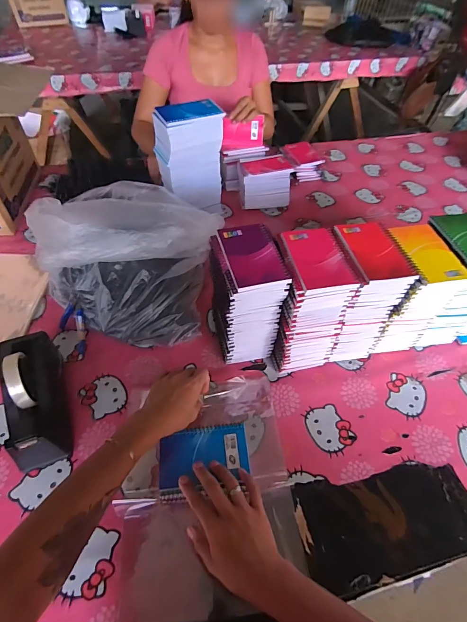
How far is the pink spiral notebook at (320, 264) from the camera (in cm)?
51.7
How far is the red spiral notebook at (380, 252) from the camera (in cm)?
53.6
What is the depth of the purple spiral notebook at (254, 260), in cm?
51.9
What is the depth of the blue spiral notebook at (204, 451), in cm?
51.2
